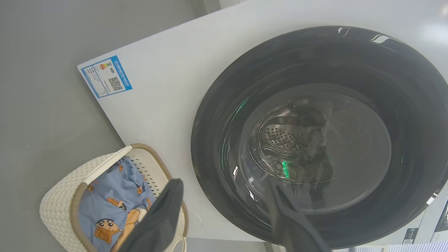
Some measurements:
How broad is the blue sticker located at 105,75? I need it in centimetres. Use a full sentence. A grasp on the blue sticker located at 105,75 requires a jaw opening of about 7 cm.
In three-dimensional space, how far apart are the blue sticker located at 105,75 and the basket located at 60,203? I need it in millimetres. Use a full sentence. The basket located at 60,203 lies at a distance from the blue sticker located at 105,75 of about 253 mm.
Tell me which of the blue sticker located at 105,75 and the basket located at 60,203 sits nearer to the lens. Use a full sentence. Depth-wise, of the blue sticker located at 105,75 and the basket located at 60,203, the nearer is the basket.
